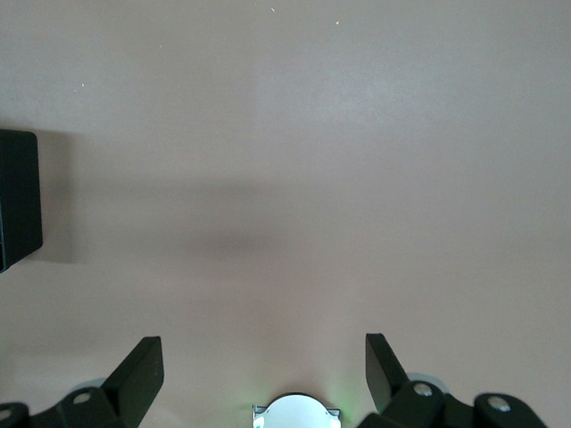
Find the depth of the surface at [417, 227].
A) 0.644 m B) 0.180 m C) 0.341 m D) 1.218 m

A

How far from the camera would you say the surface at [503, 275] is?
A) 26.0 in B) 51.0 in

A

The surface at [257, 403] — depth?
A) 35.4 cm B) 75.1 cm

B

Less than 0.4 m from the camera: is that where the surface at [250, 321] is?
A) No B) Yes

A

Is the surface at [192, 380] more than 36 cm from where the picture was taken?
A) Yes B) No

A

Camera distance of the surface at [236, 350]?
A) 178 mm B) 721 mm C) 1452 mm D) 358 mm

B

